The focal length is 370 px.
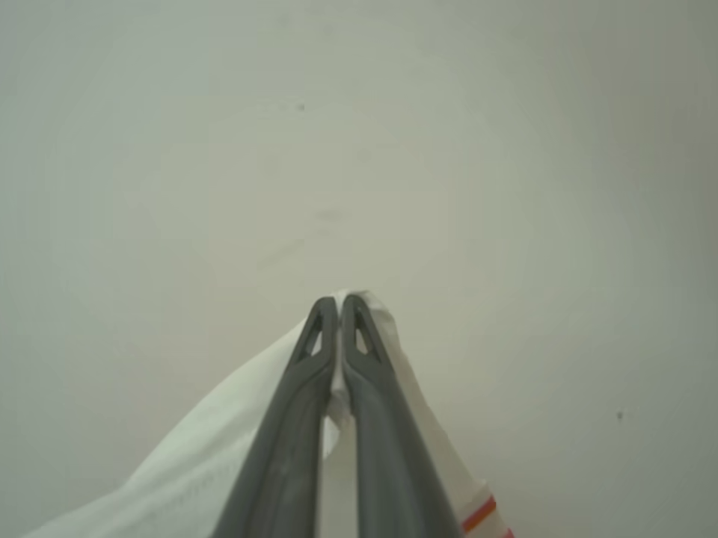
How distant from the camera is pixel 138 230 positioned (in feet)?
1.052

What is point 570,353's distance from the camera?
0.318 m

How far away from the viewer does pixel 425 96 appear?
0.338 metres

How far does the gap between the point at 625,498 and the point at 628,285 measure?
7.41 inches

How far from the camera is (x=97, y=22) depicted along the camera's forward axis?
0.343 meters

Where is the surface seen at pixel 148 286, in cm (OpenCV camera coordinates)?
(-18.4, 1.5, 31.6)

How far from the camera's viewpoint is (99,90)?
0.335m

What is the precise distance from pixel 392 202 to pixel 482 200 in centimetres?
7.8

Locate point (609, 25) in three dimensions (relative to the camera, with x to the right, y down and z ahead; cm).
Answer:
(22.5, -21.9, 34.0)

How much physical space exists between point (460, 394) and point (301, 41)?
1.136 feet

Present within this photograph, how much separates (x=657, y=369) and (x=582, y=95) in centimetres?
25.2

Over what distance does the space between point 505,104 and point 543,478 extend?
0.330 metres

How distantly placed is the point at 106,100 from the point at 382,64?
0.251 m

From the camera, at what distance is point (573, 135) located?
1.092 ft

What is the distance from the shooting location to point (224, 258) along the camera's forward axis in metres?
0.321

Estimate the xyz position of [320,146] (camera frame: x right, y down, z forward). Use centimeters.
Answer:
(-3.4, -10.8, 33.3)

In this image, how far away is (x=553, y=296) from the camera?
12.69 inches

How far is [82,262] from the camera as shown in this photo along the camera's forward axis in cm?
31.6
